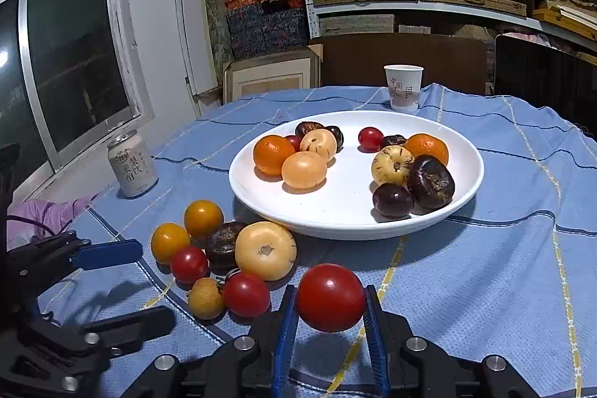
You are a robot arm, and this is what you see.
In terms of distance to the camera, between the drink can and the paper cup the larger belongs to the paper cup.
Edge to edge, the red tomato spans 1.1 inches.
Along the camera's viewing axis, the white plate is 8.0 inches out.
